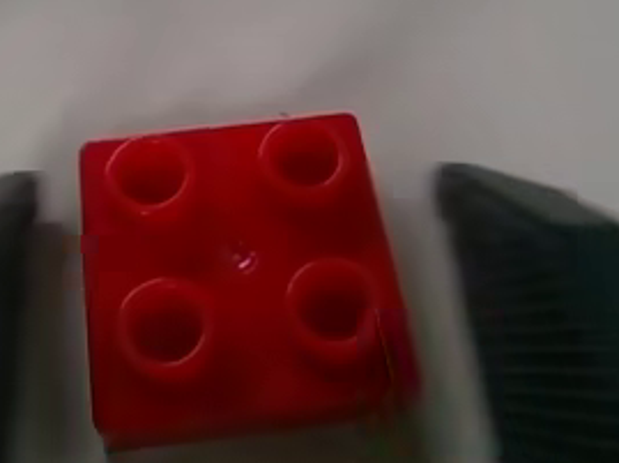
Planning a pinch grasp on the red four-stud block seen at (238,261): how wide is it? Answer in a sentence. Measured across, the red four-stud block seen at (238,261) comes to 1.2 in.
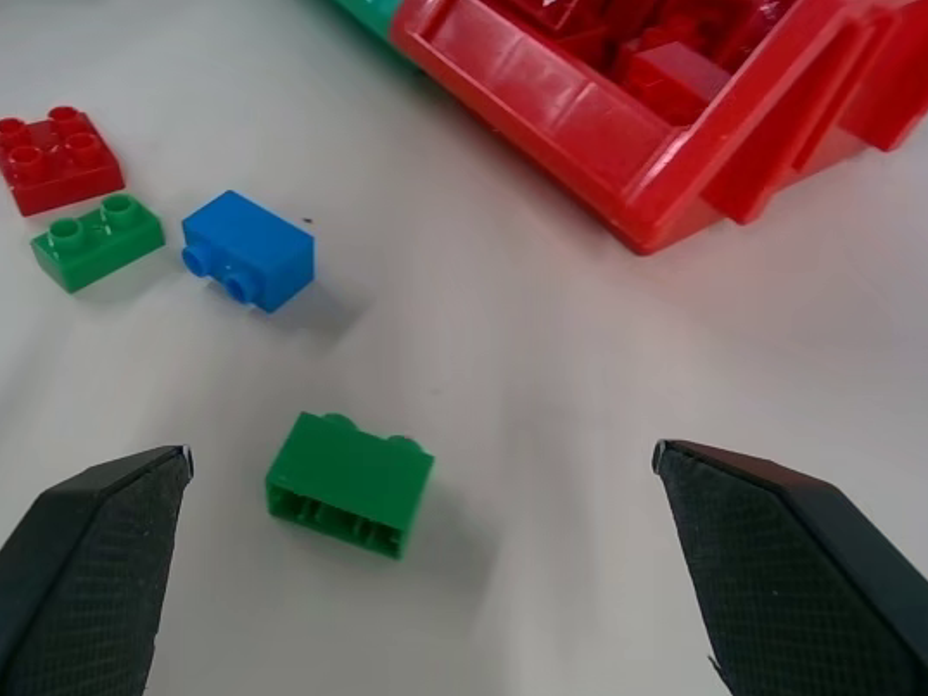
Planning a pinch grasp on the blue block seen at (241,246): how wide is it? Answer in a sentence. Measured across, the blue block seen at (241,246) comes to 1.0 in.
